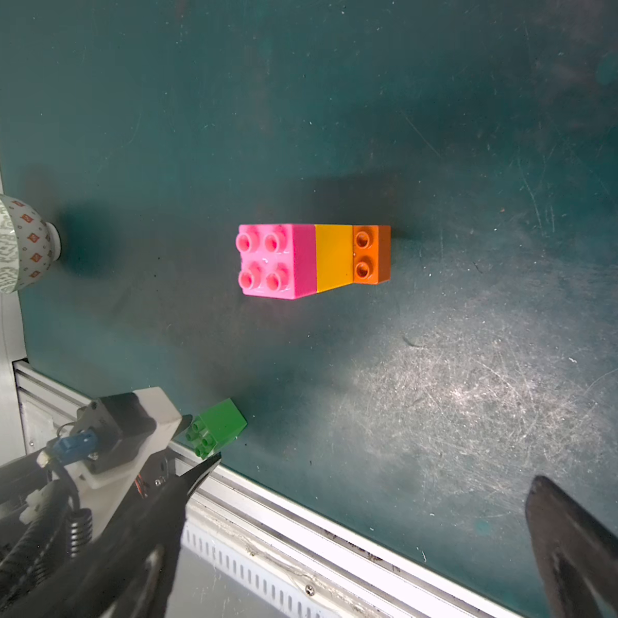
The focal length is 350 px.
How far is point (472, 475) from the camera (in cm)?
25.3
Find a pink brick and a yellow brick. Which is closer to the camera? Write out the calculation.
Pink brick: at (275, 250), depth ≈ 15.5 cm
Yellow brick: at (334, 237), depth ≈ 18.7 cm
Comparison: 15.5 < 18.7
Answer: pink brick
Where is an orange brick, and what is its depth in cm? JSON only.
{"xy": [372, 237], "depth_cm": 20.3}
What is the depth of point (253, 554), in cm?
37.3
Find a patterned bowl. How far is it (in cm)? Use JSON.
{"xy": [18, 243], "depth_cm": 40.9}
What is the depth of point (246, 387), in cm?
34.7
